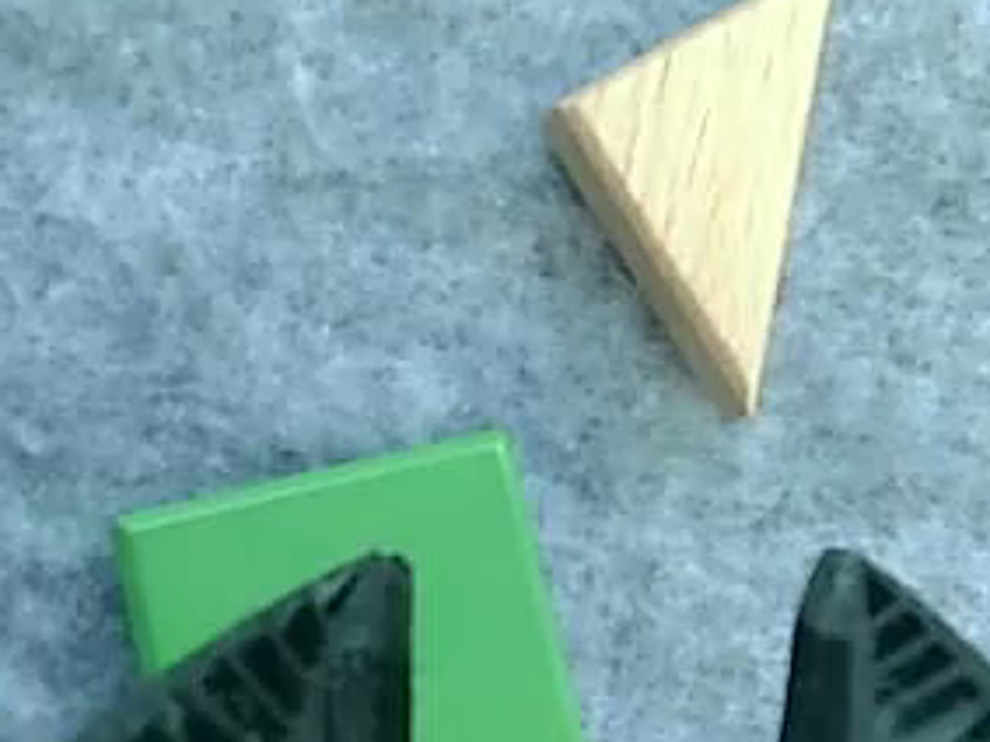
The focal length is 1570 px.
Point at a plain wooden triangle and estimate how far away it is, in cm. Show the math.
Pixel: (683, 148)
Edge pixels: (553, 144), (797, 189)
Span in the image = sqrt((797 - 553)^2 + (189 - 144)^2) = 248 px
Physical span ≈ 2.4 cm
Distance = focal length * physical span / span in the image = 1570 * 2.4 / 248 = 15.2 cm
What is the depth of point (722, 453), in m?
0.155
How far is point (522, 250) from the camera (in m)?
0.154
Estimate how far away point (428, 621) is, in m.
0.137
